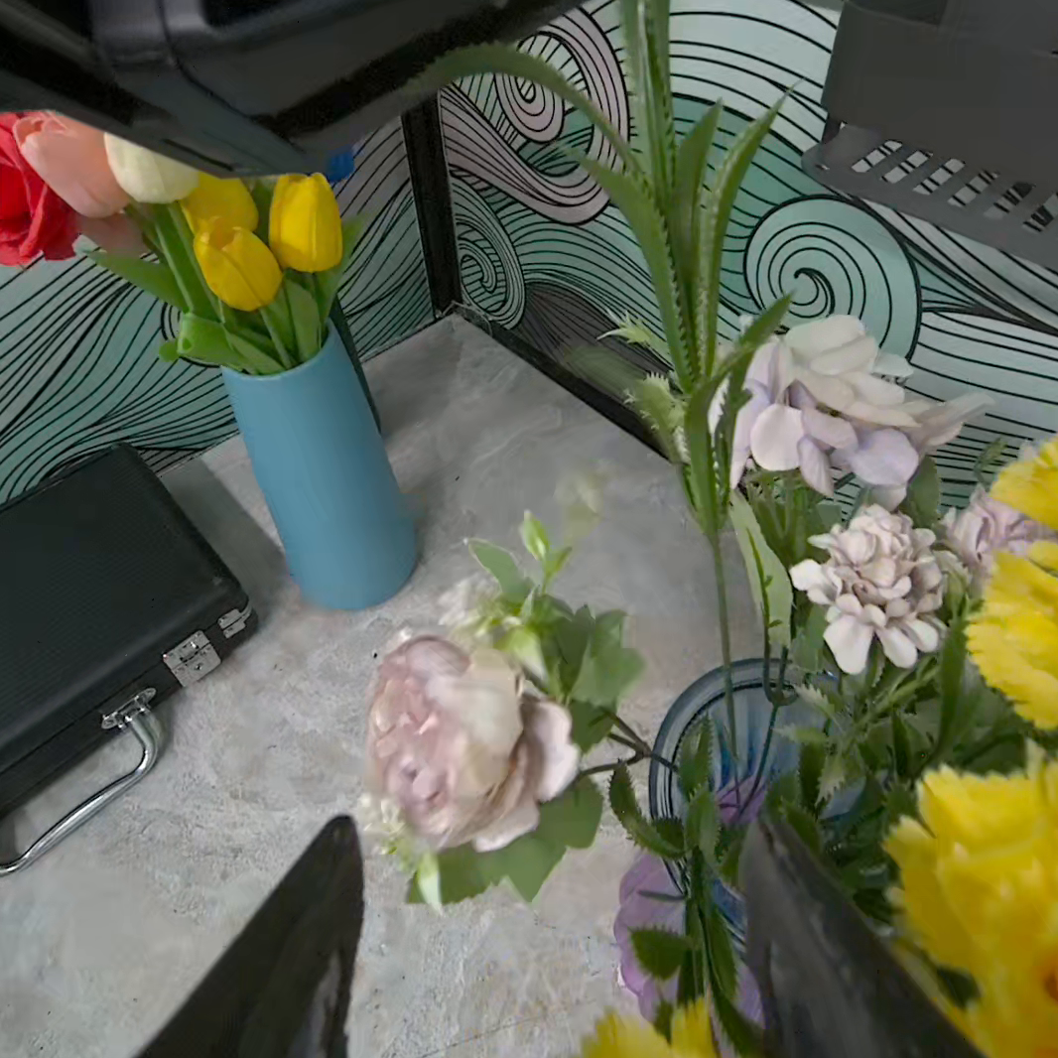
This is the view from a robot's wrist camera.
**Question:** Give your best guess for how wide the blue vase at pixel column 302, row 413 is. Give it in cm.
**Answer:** My estimate is 8.6 centimetres.

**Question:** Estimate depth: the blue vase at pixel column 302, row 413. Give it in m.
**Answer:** The blue vase at pixel column 302, row 413 sits about 0.408 metres away.

